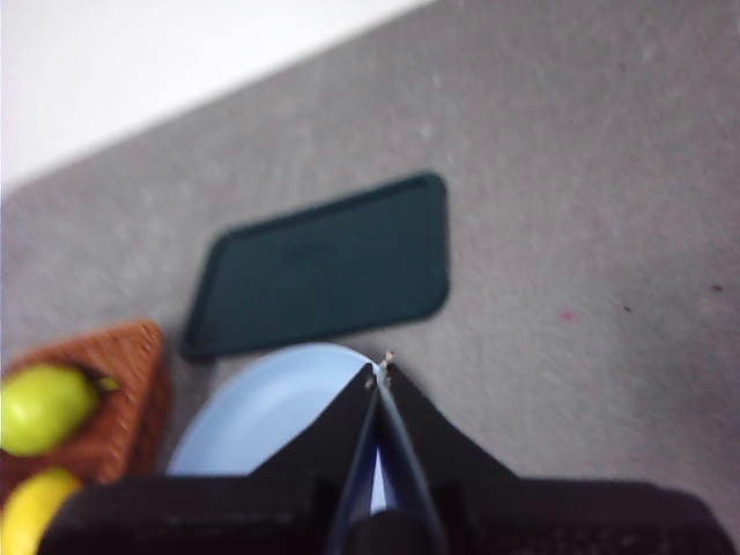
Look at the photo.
Question: Reading the photo left to right like a line of English text, do you come to the lemon at x=37, y=497 after or before the photo's centre?
Answer: before

Question: Splitting the image down the middle and listing items per half, on which half's list, left or right, does the green apple at x=50, y=399 appear?
Answer: left

Question: Would an arrow drawn from the gripper pointing toward the green apple at x=50, y=399 aim to the left or right?
Answer: left

